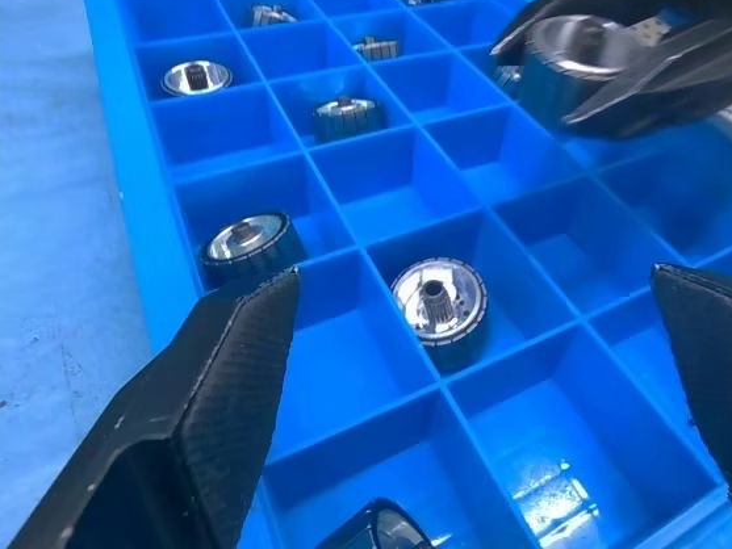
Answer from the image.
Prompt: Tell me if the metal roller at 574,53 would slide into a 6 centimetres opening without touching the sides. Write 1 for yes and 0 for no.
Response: 1

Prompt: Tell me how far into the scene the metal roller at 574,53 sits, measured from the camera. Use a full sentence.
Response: Measured from the camera, the metal roller at 574,53 is 17.2 centimetres away.

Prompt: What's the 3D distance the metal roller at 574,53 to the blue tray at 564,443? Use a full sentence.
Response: The distance from the metal roller at 574,53 to the blue tray at 564,443 is 13.2 centimetres.

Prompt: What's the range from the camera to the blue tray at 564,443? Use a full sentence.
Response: From the lens, the blue tray at 564,443 is about 17.4 centimetres away.

